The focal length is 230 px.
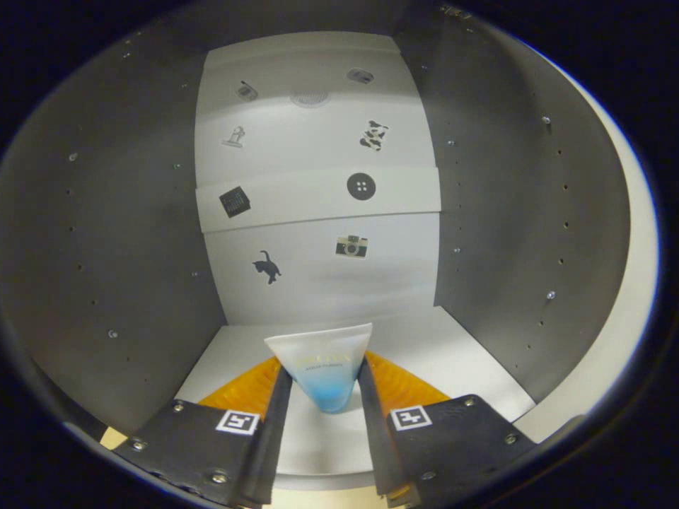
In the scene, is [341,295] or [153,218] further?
[341,295]

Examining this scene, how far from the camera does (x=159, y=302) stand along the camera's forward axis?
175 mm

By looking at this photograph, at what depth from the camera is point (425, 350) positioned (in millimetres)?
229

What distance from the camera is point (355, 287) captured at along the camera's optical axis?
328mm

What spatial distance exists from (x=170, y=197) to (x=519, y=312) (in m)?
0.390

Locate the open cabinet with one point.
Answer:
(100, 232)

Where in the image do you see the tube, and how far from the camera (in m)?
(323, 367), 0.109 m

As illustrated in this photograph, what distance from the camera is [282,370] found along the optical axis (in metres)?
0.115

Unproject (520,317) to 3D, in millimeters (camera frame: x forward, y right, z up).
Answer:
(157, 168, -63)

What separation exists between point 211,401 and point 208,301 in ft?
0.812

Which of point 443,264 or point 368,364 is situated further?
point 443,264

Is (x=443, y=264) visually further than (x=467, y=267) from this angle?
Yes

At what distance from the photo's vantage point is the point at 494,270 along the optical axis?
20.2cm

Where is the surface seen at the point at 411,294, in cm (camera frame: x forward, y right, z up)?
(34.0, 11.2, -6.9)

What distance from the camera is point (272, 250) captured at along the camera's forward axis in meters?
0.304

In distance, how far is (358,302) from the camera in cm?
33.5

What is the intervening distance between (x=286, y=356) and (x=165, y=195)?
0.236 meters

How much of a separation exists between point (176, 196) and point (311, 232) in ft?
0.606

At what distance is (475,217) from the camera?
229 millimetres
